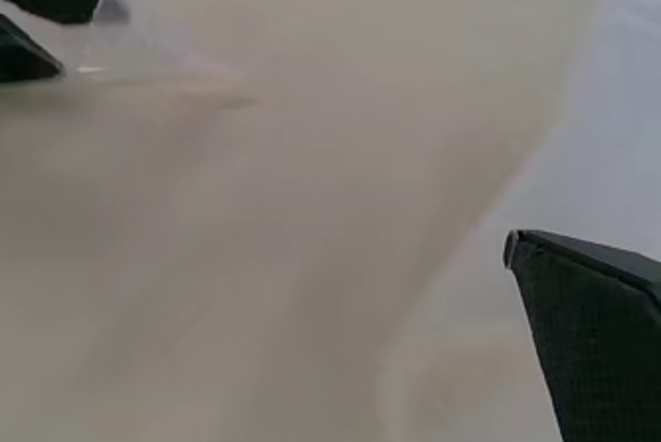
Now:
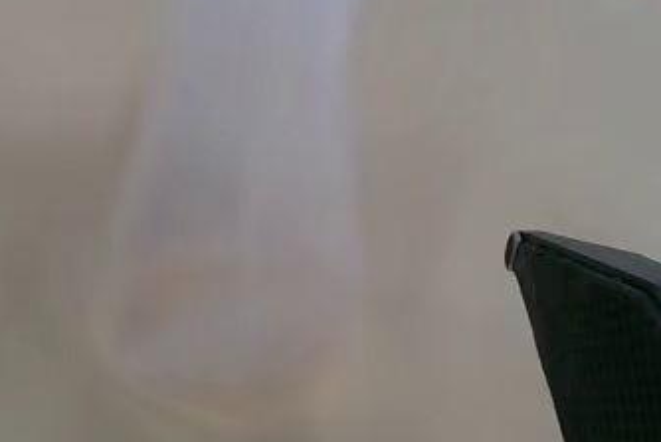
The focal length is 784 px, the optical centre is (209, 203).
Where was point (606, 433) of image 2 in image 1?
on the gripper
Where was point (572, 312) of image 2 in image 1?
on the gripper
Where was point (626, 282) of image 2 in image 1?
on the gripper
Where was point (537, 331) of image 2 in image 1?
on the gripper
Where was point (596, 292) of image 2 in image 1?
on the gripper
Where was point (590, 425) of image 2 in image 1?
on the gripper
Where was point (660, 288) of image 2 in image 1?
on the gripper
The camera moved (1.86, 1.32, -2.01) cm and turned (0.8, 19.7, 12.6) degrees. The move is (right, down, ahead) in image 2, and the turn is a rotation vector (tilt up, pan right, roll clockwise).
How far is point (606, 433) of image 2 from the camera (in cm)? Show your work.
Match in image 1: it moves with the camera, so can't triangulate
Depth by eye ~ 7.9 cm
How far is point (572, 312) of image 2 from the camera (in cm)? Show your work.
Match in image 1: it moves with the camera, so can't triangulate
Depth by eye ~ 8.6 cm
